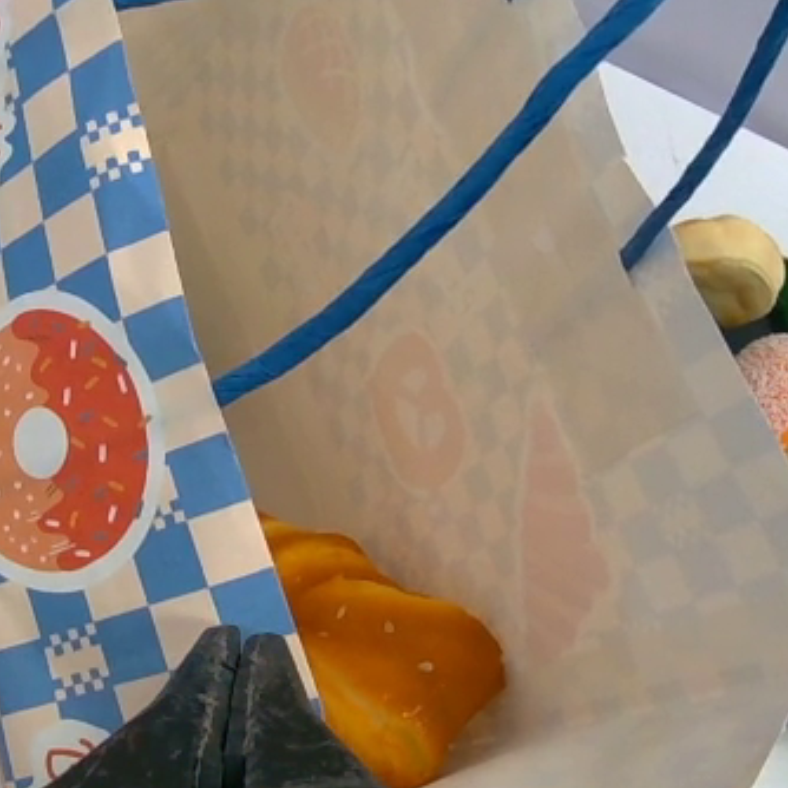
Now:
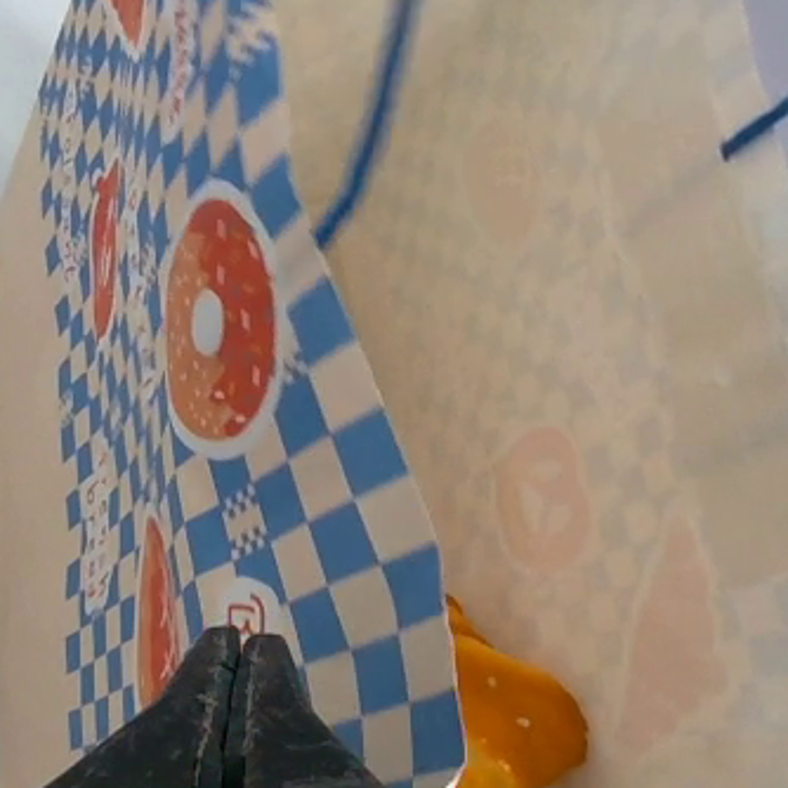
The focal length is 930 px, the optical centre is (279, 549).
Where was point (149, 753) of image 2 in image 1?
on the gripper
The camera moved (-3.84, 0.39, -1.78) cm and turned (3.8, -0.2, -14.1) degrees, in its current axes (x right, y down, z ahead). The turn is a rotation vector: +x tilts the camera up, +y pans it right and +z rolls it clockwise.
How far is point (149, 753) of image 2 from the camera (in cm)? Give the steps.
Match in image 1: it moves with the camera, so can't triangulate
Depth by eye ~ 9.3 cm
